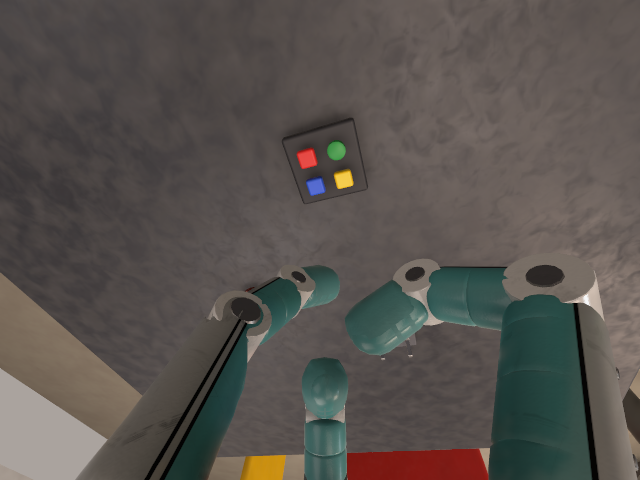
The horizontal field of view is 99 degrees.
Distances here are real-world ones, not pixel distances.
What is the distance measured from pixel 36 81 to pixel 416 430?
48.46 inches

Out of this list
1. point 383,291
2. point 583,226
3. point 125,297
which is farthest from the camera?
point 125,297

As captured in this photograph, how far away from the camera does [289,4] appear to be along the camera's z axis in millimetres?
335

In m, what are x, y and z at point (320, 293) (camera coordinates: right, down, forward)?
(0.000, 0.023, 0.117)

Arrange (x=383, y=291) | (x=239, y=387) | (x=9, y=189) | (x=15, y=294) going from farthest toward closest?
(x=15, y=294)
(x=9, y=189)
(x=383, y=291)
(x=239, y=387)

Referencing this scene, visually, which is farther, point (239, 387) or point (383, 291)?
point (383, 291)

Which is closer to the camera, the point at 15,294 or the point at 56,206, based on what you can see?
the point at 56,206

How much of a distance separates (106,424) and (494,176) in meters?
4.829

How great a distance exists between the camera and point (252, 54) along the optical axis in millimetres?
366

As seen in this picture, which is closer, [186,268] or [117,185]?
[117,185]

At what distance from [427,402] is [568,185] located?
67.6cm

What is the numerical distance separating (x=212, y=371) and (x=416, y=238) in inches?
19.13

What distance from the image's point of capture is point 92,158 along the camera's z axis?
0.463 metres

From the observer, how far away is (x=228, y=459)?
376.1 centimetres

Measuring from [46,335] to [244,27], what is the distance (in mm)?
3361

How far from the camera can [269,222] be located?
506 millimetres

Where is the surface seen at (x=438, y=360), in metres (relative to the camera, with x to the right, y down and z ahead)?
(0.298, 0.303, 0.691)

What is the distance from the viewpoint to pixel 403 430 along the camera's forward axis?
90.5 cm

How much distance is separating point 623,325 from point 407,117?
0.656m

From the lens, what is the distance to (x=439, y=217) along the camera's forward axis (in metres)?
0.476

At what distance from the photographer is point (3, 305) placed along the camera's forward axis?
2.272m

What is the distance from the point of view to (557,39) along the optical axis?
0.335m

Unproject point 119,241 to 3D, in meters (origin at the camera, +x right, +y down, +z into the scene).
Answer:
(-0.406, 0.003, 0.556)
